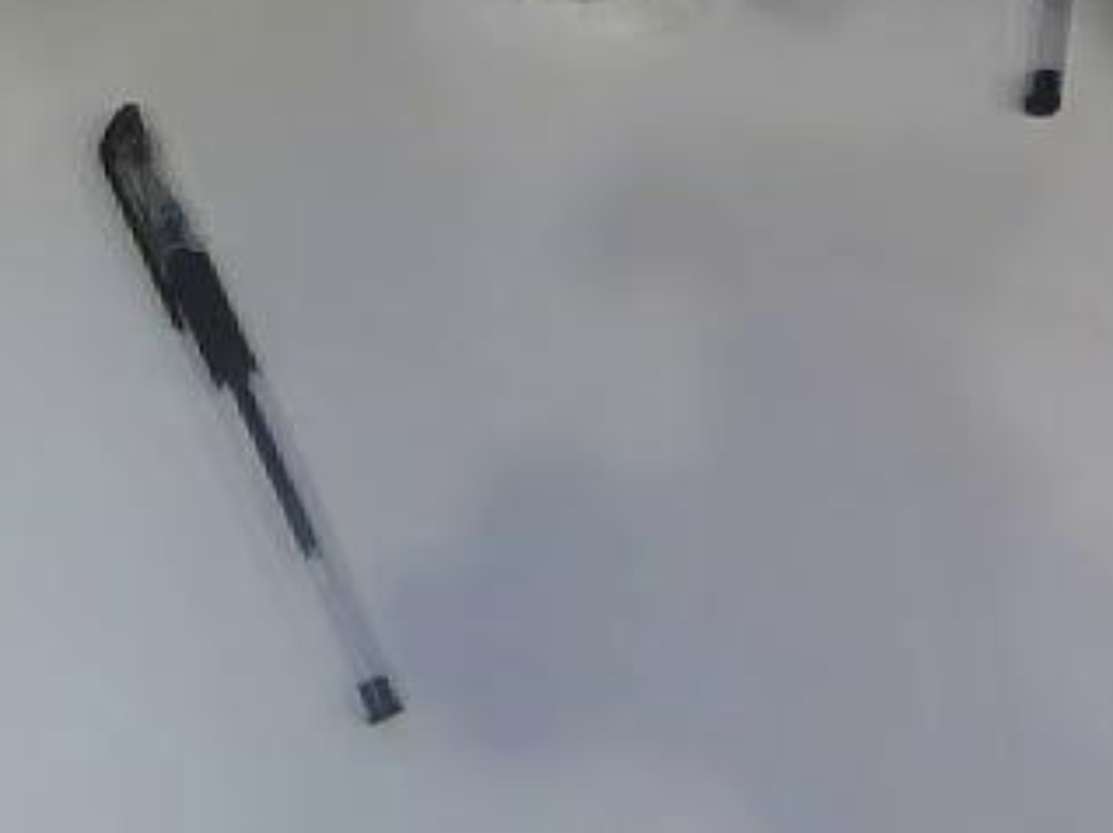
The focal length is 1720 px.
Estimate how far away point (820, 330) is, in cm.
40.9
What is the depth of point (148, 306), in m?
0.386
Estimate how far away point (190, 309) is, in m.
0.382
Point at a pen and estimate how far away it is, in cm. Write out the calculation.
Position in the image: (187, 281)
Edges: (110, 120), (392, 715)
Span in pixels = √((392 − 110)² + (715 − 120)²) = 658 px
Actual span ≈ 14.9 cm
Distance from the camera = focal length × actual span / span in pixels = 1720 × 14.9 / 658 = 38.9 cm
